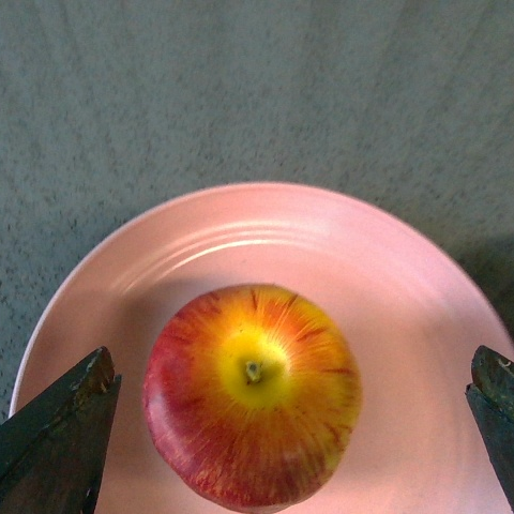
- camera view, up or down, to get the fingers pointed at the apple
= down
- Is the plate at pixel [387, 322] within a radius of 5 cm around the gripper fingertips?
= No.
- find the forward offset of the apple from the fingertips along the tool axis
(in centimetres) Leave out the unit.
= 0.8
- What's the sideways correction so the jaws line up with the apple, in centimetres? Leave out the unit. Count right as positive.
= -0.7
